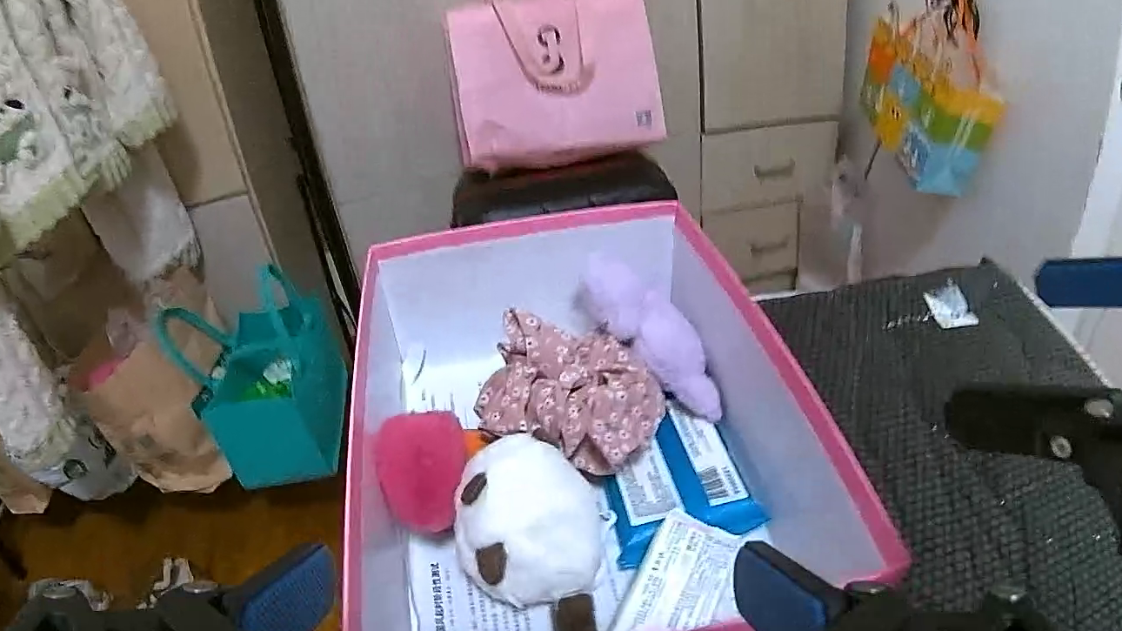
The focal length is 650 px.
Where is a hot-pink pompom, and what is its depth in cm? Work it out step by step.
Pixel: (420, 460)
Opposite edges: (420, 412), (427, 536)
Size in the image = √((427 − 420)² + (536 − 412)²) = 124 px
Actual size ≈ 6.3 cm
Depth = focal length × actual size ÷ size in the image = 650 × 6.3 ÷ 124 = 33.0 cm
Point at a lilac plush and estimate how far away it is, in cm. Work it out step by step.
Pixel: (651, 330)
Opposite edges: (587, 269), (720, 395)
Size in the image = √((720 − 587)² + (395 − 269)²) = 183 px
Actual size ≈ 11.1 cm
Depth = focal length × actual size ÷ size in the image = 650 × 11.1 ÷ 183 = 39.4 cm
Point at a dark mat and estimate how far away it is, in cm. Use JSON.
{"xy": [889, 359], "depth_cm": 43.8}
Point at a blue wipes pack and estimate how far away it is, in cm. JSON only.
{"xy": [685, 473], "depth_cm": 35.8}
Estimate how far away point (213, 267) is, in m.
1.226
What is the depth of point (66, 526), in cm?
123.7
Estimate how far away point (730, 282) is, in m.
0.344
